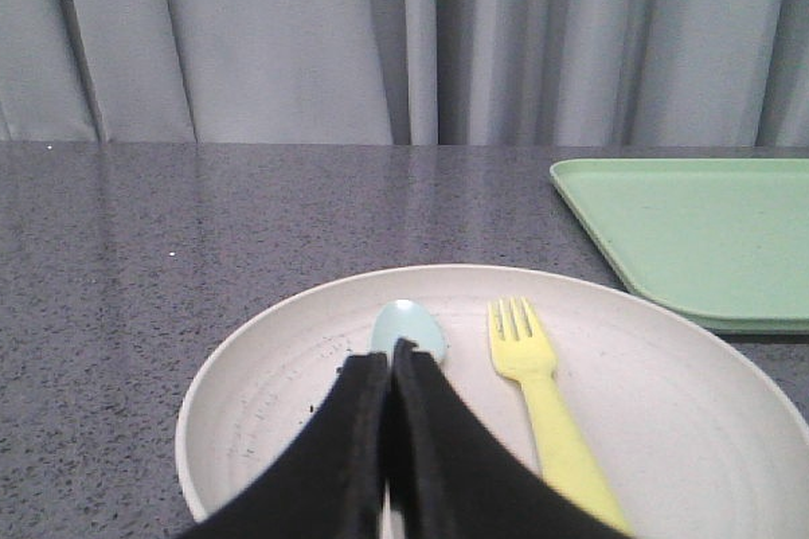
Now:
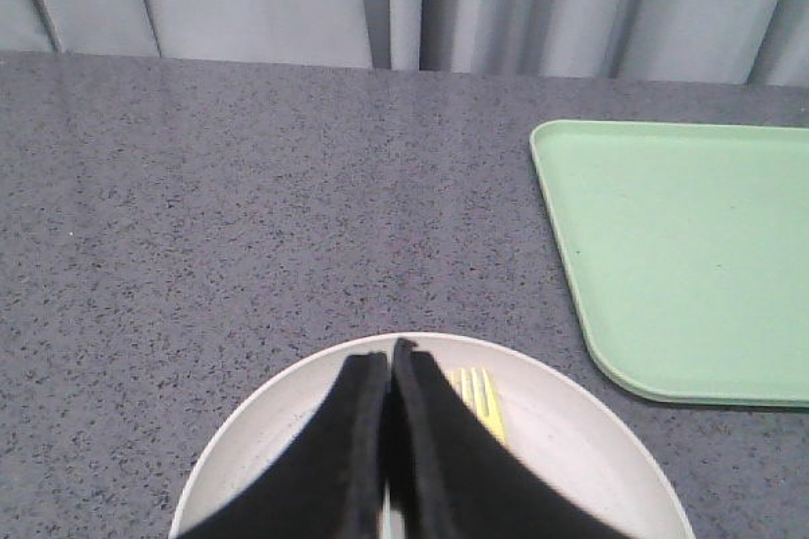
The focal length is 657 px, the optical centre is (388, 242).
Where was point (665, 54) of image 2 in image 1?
[671, 125]
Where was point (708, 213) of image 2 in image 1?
[739, 214]
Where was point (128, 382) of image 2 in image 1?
[148, 331]
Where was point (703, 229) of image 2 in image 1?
[736, 223]
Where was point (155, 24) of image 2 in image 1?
[194, 112]
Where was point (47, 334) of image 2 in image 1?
[68, 300]
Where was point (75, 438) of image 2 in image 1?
[88, 369]
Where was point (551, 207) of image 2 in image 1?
[578, 207]
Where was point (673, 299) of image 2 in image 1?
[717, 267]
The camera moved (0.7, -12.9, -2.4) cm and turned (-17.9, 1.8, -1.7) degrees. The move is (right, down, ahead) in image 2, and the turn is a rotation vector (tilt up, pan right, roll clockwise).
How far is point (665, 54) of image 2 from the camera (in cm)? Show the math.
In image 1: (671, 125)
Lens distortion: small
With the camera's turn undone = (671, 125) rotated by (17.9, -1.8, 1.7) degrees = (684, -94)
Parallax in y = -94 − 54 = -148 px
Pixels from centre = -94 − 242 = -336 px
Depth = (focal length × move down − pixels from centre × move ahead) / parallax = (657 × (-12.9) − (-336) × (-2.4)) / (-148) = (-8475.3 − 806.4) / (-148) = -9281.7 / (-148) = 62.7 cm
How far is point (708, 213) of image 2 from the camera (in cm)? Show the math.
In image 1: (739, 214)
Lens distortion: small
With the camera's turn undone = (739, 214) rotated by (17.9, -1.8, 1.7) degrees = (737, 12)
Parallax in y = 12 − 213 = -201 px
Pixels from centre = 12 − 242 = -230 px
Depth = (focal length × move down − pixels from centre × move ahead) / parallax = (657 × (-12.9) − (-230) × (-2.4)) / (-201) = (-8475.3 − 552) / (-201) = -9027.3 / (-201) = 44.9 cm
